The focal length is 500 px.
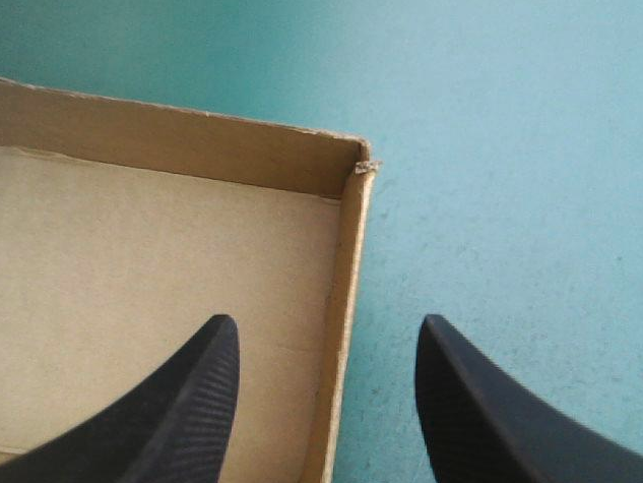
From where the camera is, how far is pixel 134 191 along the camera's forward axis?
1.026ft

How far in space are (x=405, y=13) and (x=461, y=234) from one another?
0.147 meters

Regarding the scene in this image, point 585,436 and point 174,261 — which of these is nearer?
point 585,436

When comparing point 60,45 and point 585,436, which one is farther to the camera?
point 60,45

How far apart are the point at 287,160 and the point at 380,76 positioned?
0.104 meters

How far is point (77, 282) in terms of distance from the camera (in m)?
0.307

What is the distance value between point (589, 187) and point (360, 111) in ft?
0.489

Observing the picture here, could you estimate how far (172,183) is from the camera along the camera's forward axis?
31.3cm

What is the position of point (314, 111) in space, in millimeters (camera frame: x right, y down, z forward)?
(-5, -83, 317)

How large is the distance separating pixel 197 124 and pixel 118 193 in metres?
0.113

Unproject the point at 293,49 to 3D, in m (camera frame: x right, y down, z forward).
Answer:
(-0.018, -0.124, 0.320)

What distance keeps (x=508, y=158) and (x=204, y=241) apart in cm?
19.6

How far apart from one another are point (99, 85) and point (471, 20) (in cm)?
24.3

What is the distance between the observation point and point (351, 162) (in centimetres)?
24.3

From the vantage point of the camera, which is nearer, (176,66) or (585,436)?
(585,436)

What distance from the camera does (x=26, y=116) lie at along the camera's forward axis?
0.843 ft

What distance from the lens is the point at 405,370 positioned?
30.1cm

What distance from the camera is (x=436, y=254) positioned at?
12.12 inches

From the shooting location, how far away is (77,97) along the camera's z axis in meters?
0.219

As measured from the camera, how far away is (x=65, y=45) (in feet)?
1.053

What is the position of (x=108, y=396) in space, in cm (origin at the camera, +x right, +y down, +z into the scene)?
(-12.4, 9.0, 29.9)
